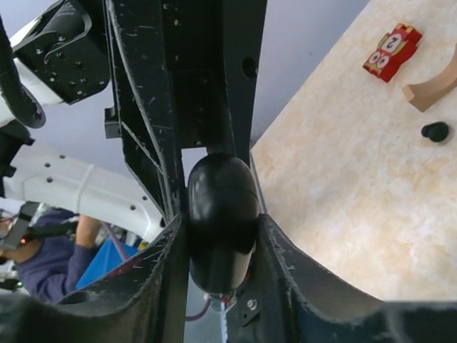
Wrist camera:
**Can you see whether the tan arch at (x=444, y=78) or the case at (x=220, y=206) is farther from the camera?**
the tan arch

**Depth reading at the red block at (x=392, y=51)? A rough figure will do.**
19 inches

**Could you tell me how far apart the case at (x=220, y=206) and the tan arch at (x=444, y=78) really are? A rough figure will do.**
15 inches

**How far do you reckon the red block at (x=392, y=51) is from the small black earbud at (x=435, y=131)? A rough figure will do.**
6 inches

